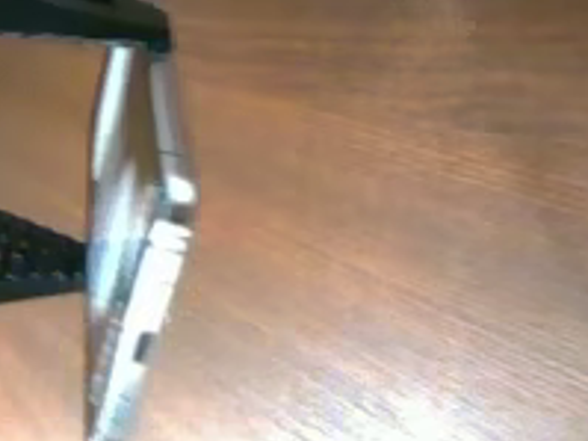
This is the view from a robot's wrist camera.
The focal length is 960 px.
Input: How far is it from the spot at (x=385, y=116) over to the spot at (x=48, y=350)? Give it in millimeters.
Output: 325
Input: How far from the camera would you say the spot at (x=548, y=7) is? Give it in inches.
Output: 12.0
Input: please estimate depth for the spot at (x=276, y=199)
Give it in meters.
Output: 0.422
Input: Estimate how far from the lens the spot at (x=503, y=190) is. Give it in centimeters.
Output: 31.6
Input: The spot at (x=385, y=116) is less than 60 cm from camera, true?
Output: Yes.
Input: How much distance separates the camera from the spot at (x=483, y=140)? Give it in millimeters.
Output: 325
